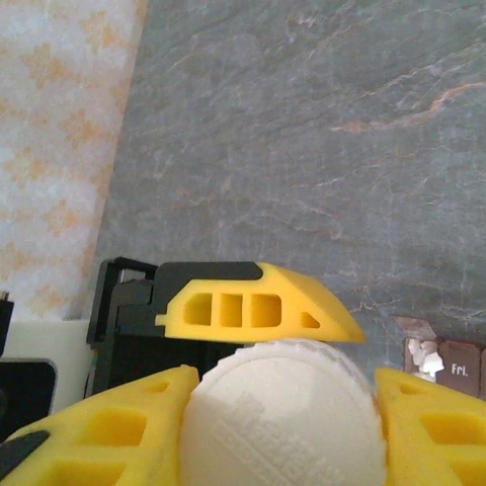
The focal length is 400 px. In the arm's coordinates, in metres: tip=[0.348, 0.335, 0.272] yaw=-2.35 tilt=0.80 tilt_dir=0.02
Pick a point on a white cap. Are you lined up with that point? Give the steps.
White cap: at (285, 414)
Going straight down, the gripper lands at: (289, 388)
Error right in the image ≈ 0.011 m
Error up in the image ≈ 0.001 m
Image right, in the arm's axes = (cos(yaw), sin(yaw)) = (cos(-2.35), sin(-2.35)) = (-0.703, -0.711)
Image up, in the arm's axes = (-sin(yaw), cos(yaw)) = (0.711, -0.703)
Move = error right × image right + error up × image up = 0.011 × (-0.703, -0.711) + 0.001 × (0.711, -0.703) = (-0.007, -0.009) m
Target = tip + move = (0.348, 0.335) + (-0.007, -0.009) = (0.341, 0.326) m
Length of the move = √((-0.007)² + (-0.009)²) = 0.011 m
Lined up (within 0.02 m)? 0.011 < 0.02, so yes
